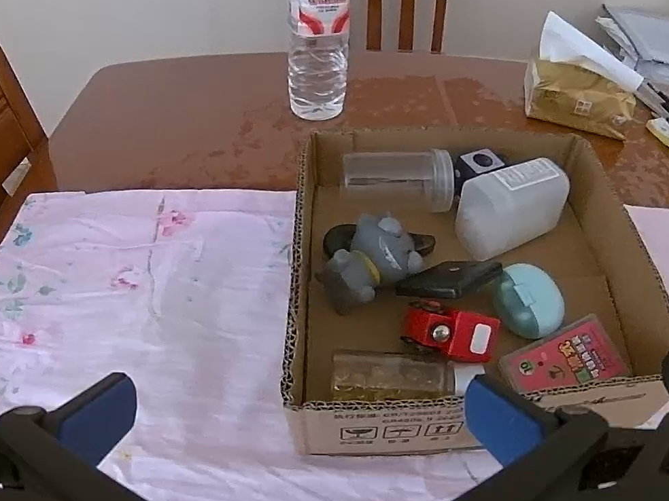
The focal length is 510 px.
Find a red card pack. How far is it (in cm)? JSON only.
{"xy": [565, 363], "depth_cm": 30.6}
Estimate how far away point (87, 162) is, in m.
0.519
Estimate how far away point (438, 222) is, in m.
0.413
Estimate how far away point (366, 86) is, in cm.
59.1
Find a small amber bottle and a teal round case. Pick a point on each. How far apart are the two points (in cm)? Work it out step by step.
Small amber bottle: pixel (391, 377), depth: about 27.8 cm
Teal round case: pixel (528, 301), depth: about 32.3 cm
Offset in the image plane: about 11.2 cm
Depth offset = 32.3 - 27.8 = 4.5 cm
Total distance = sqrt(offset in the image plane^2 + depth offset^2) = sqrt(11.2^2 + 4.5^2) = 12.1 cm
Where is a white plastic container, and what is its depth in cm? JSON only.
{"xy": [510, 205], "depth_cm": 34.2}
